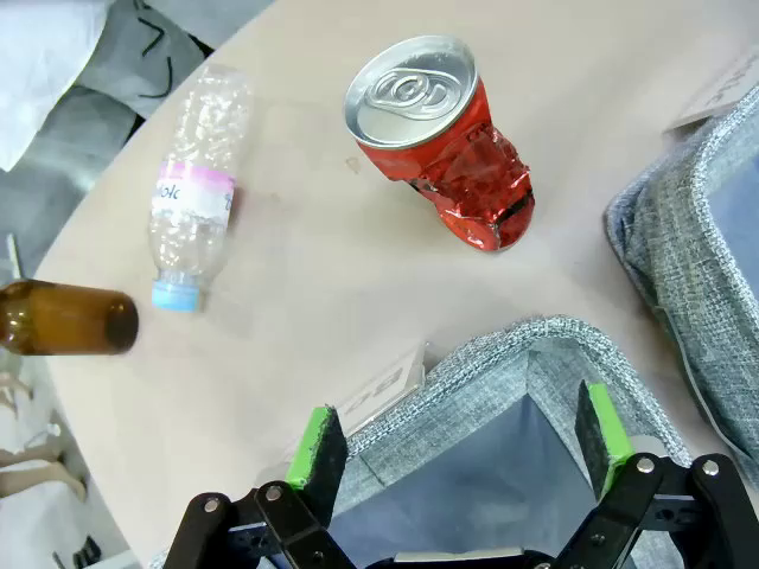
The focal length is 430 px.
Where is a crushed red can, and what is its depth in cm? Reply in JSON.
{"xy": [445, 142], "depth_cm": 13.9}
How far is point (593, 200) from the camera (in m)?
0.228
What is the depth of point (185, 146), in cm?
25.1
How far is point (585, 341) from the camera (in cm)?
14.9
